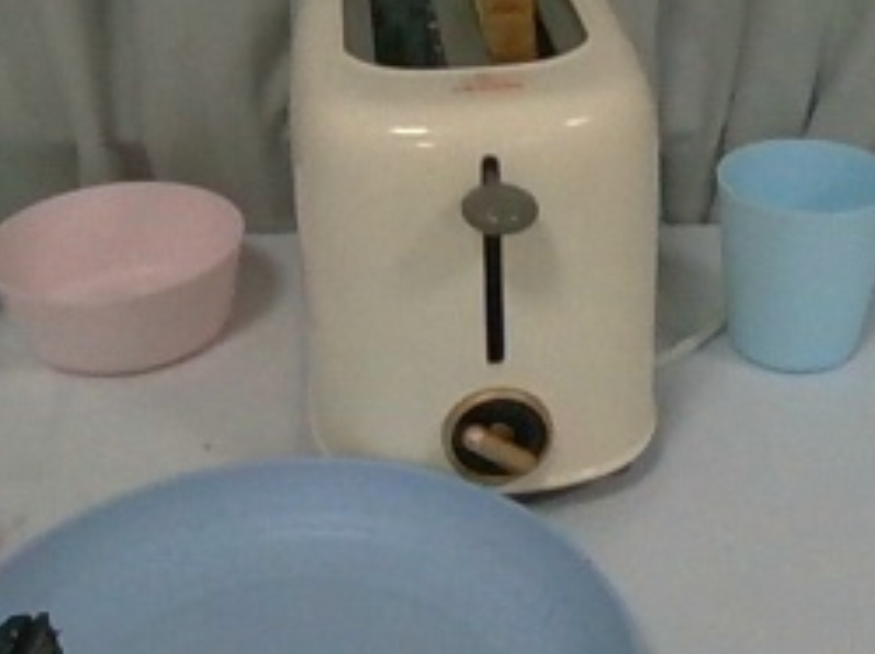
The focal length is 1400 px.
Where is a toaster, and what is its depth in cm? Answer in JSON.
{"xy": [474, 190], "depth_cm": 45.1}
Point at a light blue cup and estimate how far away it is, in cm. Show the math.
Position in the image: (817, 260)
Endpoints: (808, 141), (808, 368)
Size in pixels = 368 − 141 = 227 px
Physical size ≈ 10.2 cm
Depth = focal length × physical size ÷ size in pixels = 1400 × 10.2 ÷ 227 = 62.9 cm
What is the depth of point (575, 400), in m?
0.503
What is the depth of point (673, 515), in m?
0.527
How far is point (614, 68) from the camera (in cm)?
48.8
